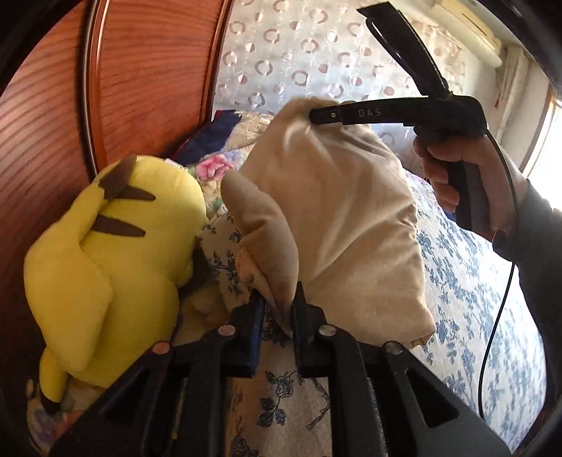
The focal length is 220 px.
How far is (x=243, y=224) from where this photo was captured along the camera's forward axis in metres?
0.11

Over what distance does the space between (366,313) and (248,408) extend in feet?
0.32

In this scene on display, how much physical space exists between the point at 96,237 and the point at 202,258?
0.18 meters

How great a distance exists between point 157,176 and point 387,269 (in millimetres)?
321

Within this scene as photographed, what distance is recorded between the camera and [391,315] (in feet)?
0.42

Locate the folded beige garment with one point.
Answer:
(337, 225)

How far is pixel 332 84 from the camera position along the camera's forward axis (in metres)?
1.45

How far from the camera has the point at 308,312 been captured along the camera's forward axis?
8.9 cm

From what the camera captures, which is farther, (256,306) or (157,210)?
(157,210)

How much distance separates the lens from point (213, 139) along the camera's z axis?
69.2cm

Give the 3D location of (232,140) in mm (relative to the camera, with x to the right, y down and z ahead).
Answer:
(-172, -339, 724)

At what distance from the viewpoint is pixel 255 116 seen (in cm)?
101.4

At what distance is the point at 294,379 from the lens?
103 millimetres

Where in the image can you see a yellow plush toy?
(105, 260)

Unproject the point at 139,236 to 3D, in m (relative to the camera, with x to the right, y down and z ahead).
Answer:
(-0.183, 0.003, 0.242)

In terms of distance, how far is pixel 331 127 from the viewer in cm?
17.8

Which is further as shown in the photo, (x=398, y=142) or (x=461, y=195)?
(x=398, y=142)

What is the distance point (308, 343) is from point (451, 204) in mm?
180

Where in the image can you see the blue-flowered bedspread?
[467, 281]

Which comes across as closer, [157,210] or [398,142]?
[157,210]
